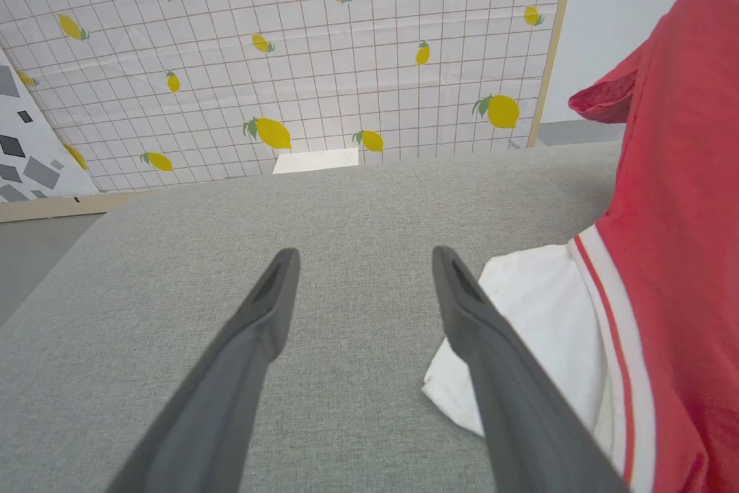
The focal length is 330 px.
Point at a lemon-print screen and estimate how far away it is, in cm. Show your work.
Pixel: (326, 68)
Endpoints: (32, 96), (542, 96)
Size in the image = 542 - 32 = 510 px
Actual size ≈ 127.6 cm
Distance = focal length * actual size / size in the image = 330 * 127.6 / 510 = 82.6 cm
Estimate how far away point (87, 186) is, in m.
0.99
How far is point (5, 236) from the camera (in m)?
1.05
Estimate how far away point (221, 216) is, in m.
0.34
